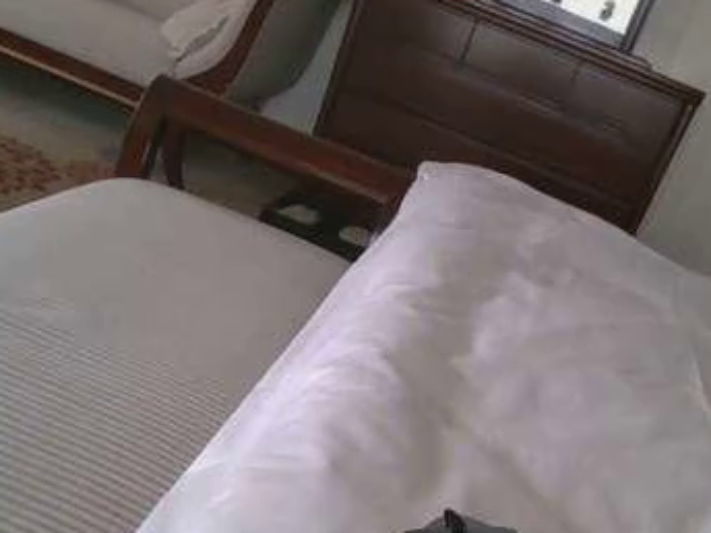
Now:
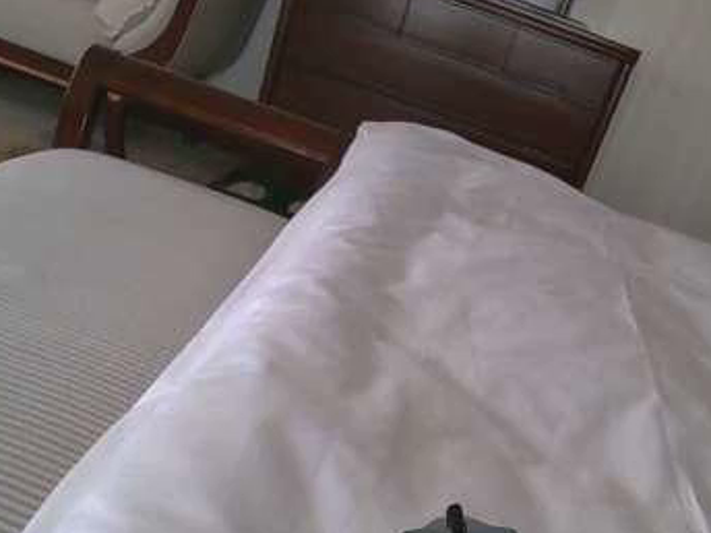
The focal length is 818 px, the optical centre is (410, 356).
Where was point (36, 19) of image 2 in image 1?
[103, 37]
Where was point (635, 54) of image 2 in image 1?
[699, 95]
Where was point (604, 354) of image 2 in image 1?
[679, 446]
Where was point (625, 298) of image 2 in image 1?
[697, 376]
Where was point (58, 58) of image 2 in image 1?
[124, 77]
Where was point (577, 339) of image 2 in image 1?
[650, 428]
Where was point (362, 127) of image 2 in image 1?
[423, 168]
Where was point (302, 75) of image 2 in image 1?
[361, 102]
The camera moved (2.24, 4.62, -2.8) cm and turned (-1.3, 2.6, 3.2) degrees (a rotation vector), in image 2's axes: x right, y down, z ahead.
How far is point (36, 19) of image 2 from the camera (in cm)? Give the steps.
In image 1: (103, 37)
Lens distortion: small
Corrected for the turn = (103, 37) rotated by (1.3, -2.6, -3.2) degrees = (38, 28)
Disparity in y = 28 − 19 = 9 px, too small to triangulate
Depth by eye ≈ 258.9 cm
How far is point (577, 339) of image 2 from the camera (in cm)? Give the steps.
In image 1: (650, 428)
Lens distortion: small
Corrected for the turn = (650, 428) rotated by (1.3, -2.6, -3.2) degrees = (613, 396)
Disparity in y = 396 − 339 = 57 px
Pixels from centre = 396 − 356 = 40 px
Depth = (focal length × move down − pixels from centre × move ahead) ÷ disparity = (818 × 4.62 − 40 × (-2.8)) ÷ 57 = (3779.16 − (-112)) ÷ 57 = 3891.16 ÷ 57 = 68.3 cm
